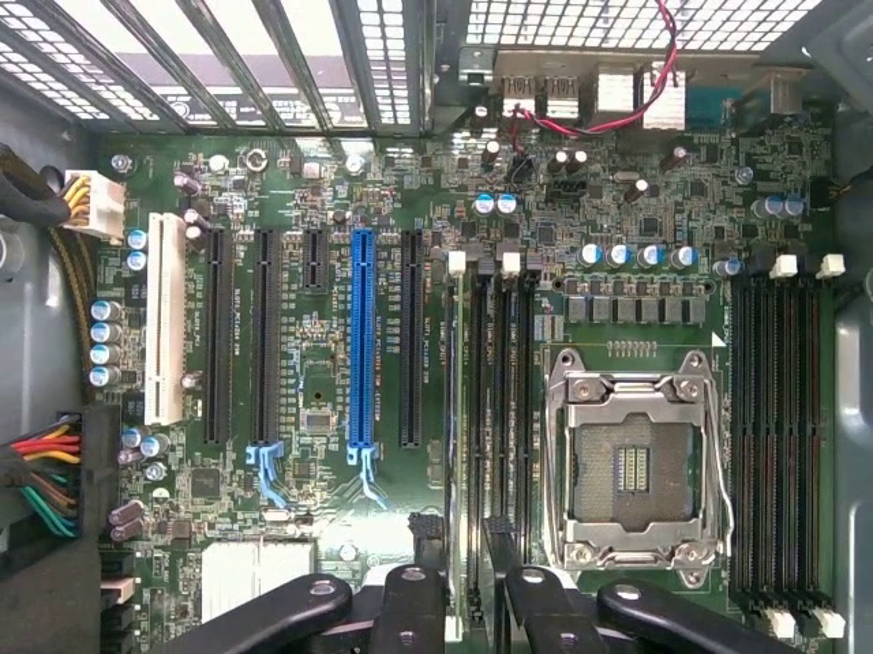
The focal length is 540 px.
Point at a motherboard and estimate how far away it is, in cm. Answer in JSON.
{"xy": [568, 339], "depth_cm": 23.5}
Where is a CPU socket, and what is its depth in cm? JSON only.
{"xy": [634, 489], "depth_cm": 23.2}
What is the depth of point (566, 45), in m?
0.199
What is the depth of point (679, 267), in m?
0.235
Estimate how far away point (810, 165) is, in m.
0.240
